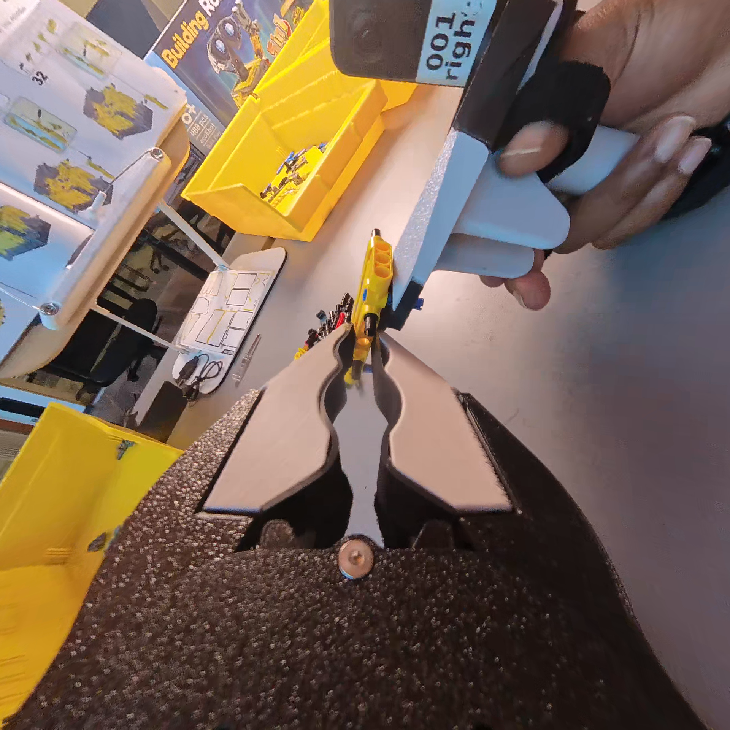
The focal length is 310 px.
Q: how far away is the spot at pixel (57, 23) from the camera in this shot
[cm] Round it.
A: 29 centimetres.
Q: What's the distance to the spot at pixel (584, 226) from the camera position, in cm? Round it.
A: 15 centimetres.
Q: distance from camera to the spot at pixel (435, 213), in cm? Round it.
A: 11 centimetres.
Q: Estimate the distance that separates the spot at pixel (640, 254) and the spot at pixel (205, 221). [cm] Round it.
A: 319 centimetres.
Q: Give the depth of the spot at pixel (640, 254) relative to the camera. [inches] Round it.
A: 7 inches.
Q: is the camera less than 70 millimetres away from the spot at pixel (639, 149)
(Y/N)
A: N.
